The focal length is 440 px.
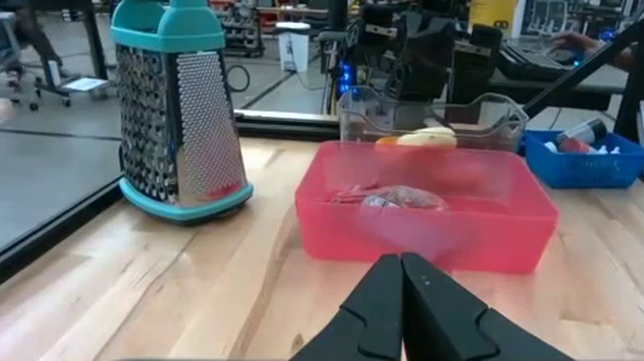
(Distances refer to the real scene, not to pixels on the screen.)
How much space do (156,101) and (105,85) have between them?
13.502 ft

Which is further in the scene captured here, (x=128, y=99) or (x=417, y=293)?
(x=128, y=99)

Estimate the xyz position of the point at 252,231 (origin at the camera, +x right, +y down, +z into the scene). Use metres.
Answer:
(-0.076, 0.057, 0.488)

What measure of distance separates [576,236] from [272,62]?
5257mm

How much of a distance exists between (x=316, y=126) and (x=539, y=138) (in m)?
0.38

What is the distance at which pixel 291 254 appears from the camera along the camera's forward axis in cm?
44.7

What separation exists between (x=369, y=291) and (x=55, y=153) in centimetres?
353.5

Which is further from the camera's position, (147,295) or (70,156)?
(70,156)

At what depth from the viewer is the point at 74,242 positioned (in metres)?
0.47

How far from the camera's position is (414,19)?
0.54m

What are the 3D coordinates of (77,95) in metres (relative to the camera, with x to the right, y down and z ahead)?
(-2.302, -0.798, 4.350)

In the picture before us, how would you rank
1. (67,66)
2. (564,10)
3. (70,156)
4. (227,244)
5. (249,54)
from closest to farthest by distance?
(227,244)
(70,156)
(564,10)
(67,66)
(249,54)

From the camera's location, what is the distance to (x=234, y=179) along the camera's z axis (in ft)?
1.71

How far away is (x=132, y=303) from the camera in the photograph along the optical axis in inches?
14.90

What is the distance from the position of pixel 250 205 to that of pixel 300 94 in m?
3.94

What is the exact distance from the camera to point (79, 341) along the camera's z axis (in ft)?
1.12

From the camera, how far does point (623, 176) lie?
585 millimetres

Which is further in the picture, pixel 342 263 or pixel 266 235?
pixel 266 235

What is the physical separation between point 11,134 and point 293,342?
390.1cm

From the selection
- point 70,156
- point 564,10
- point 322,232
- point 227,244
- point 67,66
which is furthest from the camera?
point 67,66

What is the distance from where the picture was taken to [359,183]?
1.897 ft

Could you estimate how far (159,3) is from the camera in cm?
47.9

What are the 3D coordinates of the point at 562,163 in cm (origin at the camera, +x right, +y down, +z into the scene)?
(33.3, -2.4, 57.4)
